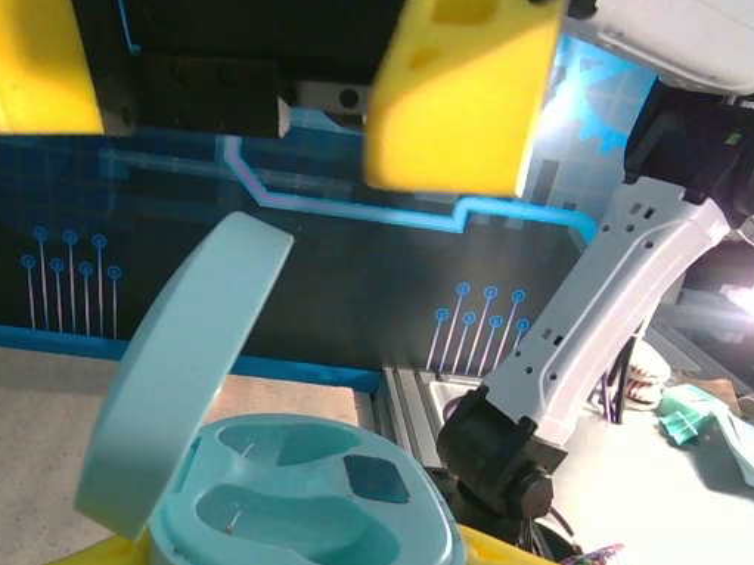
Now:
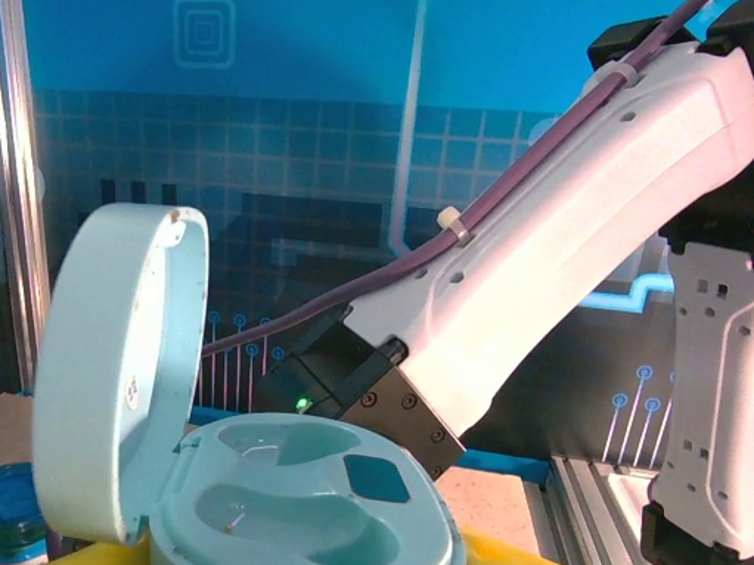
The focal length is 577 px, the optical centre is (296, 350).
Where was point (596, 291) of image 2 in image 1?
[423, 212]
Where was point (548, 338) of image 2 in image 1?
[379, 257]
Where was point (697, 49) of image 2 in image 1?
out of view
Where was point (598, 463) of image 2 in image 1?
[422, 372]
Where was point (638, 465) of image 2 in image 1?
[455, 372]
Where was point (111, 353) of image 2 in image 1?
moved
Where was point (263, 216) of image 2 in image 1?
hidden
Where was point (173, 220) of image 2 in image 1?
moved
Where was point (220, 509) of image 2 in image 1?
moved
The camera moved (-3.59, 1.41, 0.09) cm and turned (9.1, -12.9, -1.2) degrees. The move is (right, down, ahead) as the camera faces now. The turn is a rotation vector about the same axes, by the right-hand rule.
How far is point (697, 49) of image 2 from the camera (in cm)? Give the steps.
In image 1: out of view, so can't triangulate
Depth ≈ 22.8 cm
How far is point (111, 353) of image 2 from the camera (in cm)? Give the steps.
In image 1: it moved, so can't triangulate
Depth ≈ 6.4 cm
